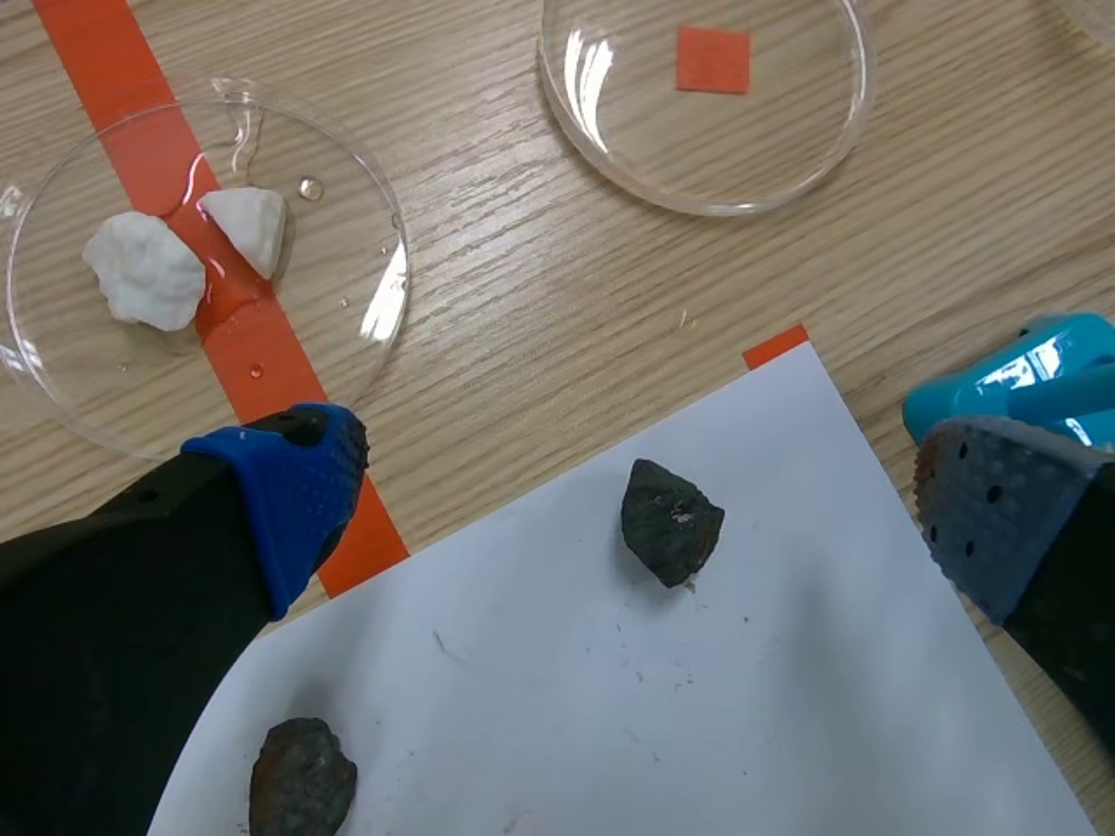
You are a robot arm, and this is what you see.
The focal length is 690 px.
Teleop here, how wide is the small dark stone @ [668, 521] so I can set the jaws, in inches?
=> 0.9 inches
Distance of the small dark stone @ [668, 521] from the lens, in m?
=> 0.148 metres
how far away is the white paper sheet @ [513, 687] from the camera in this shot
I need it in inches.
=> 6.1 inches
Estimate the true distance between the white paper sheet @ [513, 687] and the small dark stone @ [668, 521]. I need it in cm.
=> 5.2 centimetres
